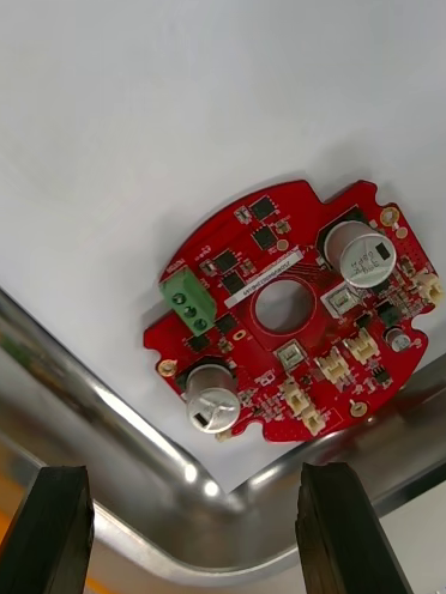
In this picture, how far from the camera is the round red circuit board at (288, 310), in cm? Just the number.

15.4

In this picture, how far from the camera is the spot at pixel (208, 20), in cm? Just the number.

11.2

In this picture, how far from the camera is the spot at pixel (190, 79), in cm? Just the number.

11.8

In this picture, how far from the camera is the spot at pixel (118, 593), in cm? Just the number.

23.1

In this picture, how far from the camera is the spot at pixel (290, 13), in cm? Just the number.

11.5

